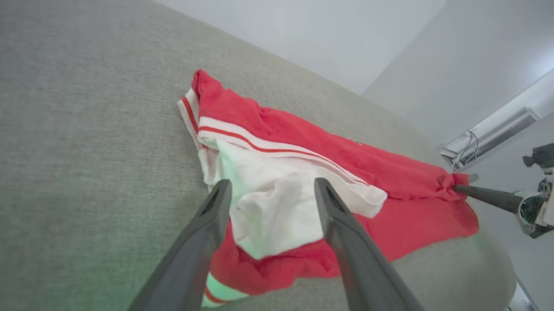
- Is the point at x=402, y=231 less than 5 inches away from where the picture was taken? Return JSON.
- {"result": false}
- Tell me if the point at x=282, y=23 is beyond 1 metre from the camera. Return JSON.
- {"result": false}
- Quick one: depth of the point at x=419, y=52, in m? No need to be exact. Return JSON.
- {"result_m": 0.68}
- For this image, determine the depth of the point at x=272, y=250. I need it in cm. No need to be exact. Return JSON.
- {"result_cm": 12}
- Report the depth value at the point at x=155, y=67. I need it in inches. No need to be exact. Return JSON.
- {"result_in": 7}
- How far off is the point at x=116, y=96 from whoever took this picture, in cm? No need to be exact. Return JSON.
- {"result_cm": 15}
